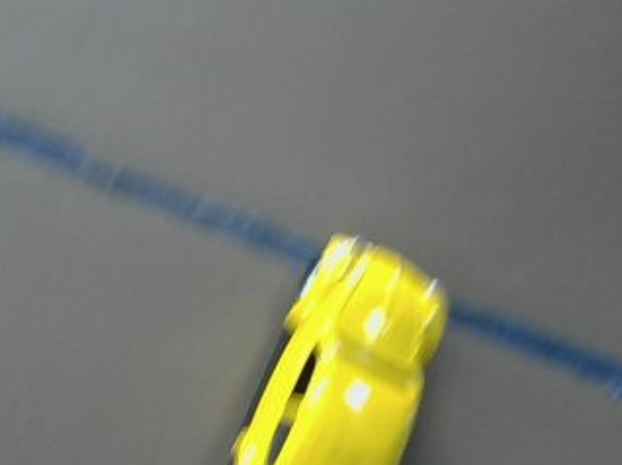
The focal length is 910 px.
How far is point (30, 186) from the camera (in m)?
0.299
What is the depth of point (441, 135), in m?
0.336
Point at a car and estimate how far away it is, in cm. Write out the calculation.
Location: (331, 419)
Opposite edges: (257, 393), (401, 453)
Size in pixels = √((401 - 257)² + (453 - 393)²) = 156 px
Actual size ≈ 4.8 cm
Depth = focal length × actual size / size in pixels = 910 × 4.8 / 156 = 28.0 cm
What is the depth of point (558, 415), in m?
0.323
